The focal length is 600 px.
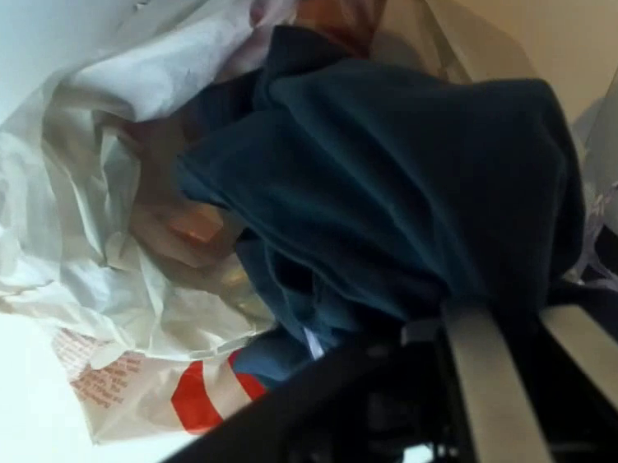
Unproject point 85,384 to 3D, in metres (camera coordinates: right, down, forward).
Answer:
(-0.155, 0.107, 0.440)

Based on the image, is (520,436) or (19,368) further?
(19,368)

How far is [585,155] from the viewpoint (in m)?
0.40

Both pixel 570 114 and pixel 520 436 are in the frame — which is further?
pixel 570 114

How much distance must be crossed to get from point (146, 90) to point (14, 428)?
0.32 m

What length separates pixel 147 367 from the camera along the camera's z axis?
426 millimetres

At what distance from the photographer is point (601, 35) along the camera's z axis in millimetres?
364

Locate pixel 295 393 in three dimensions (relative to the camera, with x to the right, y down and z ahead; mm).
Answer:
(-2, 28, 105)

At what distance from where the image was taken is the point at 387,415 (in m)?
0.12

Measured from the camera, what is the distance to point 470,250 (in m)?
0.13

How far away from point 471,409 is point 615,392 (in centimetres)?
2.6

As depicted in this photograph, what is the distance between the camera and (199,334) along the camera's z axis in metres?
0.33

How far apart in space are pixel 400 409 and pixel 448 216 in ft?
0.14

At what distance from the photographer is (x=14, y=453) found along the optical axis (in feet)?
1.61

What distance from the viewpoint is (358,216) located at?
151mm

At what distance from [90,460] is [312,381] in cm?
46.2

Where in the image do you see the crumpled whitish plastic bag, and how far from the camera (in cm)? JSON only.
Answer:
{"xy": [80, 214], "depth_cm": 30.2}
